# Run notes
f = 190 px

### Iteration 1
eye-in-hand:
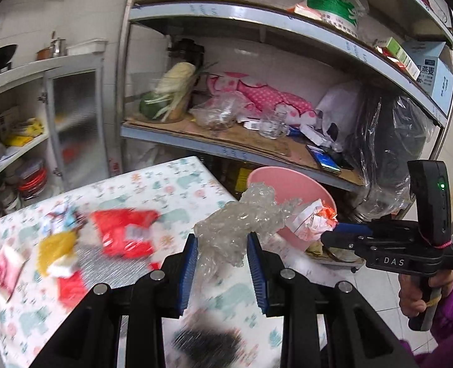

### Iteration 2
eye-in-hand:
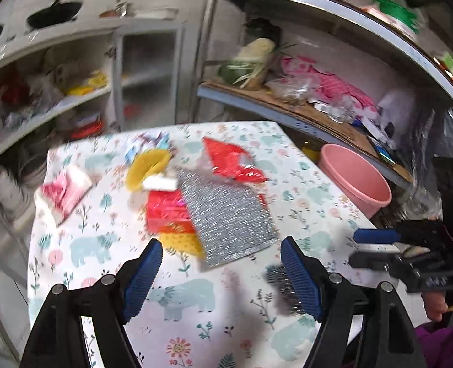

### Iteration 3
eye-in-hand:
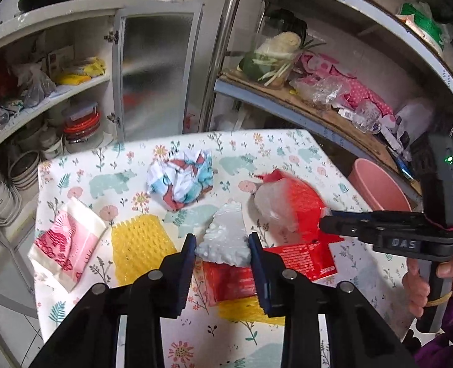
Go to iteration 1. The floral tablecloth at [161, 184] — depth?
Roughly 38.2 cm from the viewpoint.
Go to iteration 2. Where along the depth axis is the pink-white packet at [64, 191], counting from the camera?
Around 19.1 cm.
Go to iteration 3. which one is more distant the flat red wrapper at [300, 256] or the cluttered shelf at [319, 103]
The cluttered shelf, it's more distant.
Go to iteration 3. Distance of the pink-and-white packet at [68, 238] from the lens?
About 13.0 cm.
